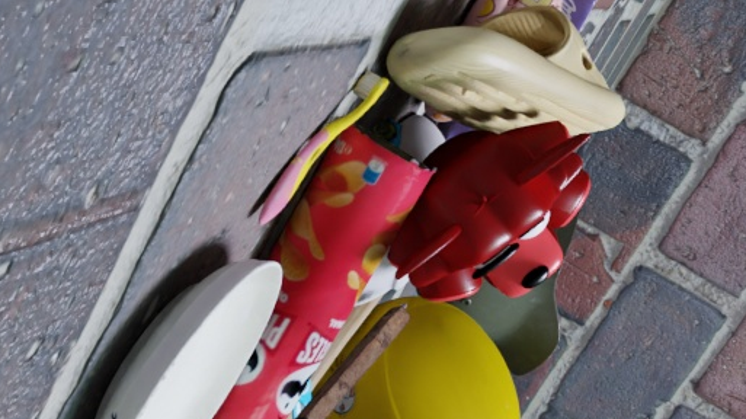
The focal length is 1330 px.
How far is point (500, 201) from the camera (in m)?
0.886
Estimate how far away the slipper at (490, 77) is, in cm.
95.0
